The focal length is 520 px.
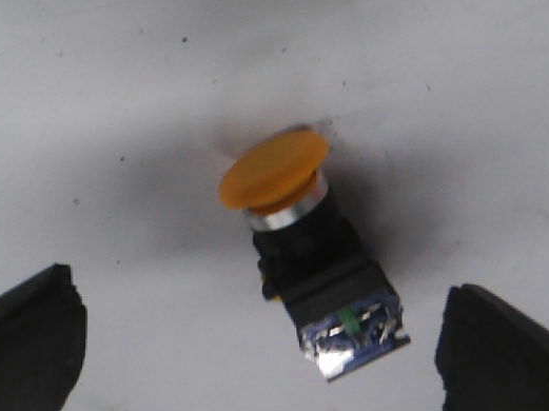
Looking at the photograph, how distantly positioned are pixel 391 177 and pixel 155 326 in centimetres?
10.7

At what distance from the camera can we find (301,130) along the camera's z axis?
184mm

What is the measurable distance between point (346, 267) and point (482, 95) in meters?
0.080

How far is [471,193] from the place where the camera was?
0.643 ft

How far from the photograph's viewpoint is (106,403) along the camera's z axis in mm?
211

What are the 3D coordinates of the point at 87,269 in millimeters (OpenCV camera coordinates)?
(-69, 24, 194)

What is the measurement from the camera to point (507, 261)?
20.6cm

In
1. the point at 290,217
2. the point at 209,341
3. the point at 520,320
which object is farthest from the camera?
the point at 209,341

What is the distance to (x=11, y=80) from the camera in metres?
0.172

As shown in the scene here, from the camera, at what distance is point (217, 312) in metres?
0.203

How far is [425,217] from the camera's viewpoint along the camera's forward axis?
198 mm

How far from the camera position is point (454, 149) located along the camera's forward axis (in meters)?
0.190

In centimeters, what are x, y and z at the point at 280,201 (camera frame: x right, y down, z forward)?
(0.2, -0.1, 16.0)

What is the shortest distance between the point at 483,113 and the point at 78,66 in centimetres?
14.2

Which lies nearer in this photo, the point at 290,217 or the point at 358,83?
the point at 290,217

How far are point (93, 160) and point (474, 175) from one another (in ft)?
0.457

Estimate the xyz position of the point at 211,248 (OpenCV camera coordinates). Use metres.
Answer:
(-0.024, 0.016, 0.195)

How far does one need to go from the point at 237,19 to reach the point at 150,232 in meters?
0.082

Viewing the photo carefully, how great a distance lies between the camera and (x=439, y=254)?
203 millimetres

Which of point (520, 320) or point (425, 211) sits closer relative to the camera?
point (520, 320)

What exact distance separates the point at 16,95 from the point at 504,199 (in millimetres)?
179

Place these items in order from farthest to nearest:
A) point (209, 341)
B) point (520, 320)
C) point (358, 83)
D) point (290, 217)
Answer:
1. point (209, 341)
2. point (358, 83)
3. point (290, 217)
4. point (520, 320)
